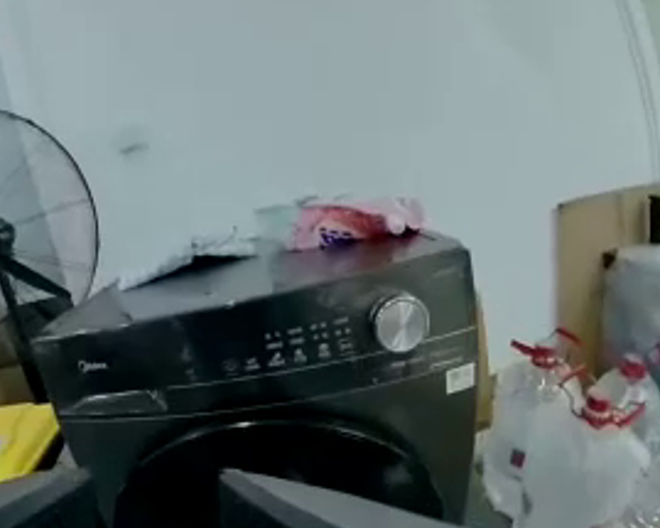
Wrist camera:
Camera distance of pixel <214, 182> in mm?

It's 1069mm away.

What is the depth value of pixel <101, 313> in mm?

Looks like 455mm.

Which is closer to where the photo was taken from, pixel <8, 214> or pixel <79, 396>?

Closer: pixel <79, 396>

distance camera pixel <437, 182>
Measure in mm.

Depth: 1213mm.

